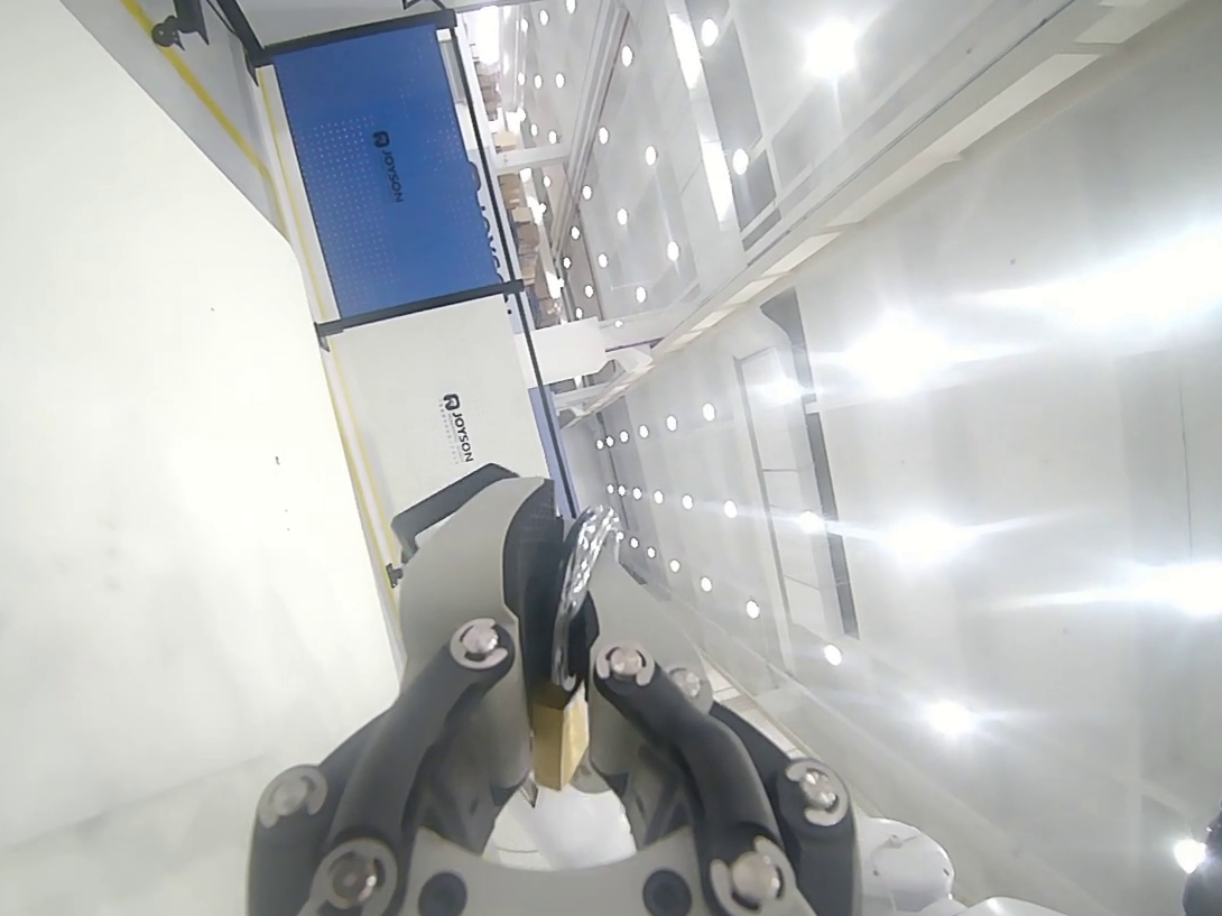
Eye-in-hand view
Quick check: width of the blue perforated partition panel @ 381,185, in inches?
The blue perforated partition panel @ 381,185: about 35.3 inches.
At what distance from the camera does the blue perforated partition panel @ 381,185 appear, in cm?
It's 283.3 centimeters away.
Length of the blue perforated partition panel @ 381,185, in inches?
Estimated 57.7 inches.
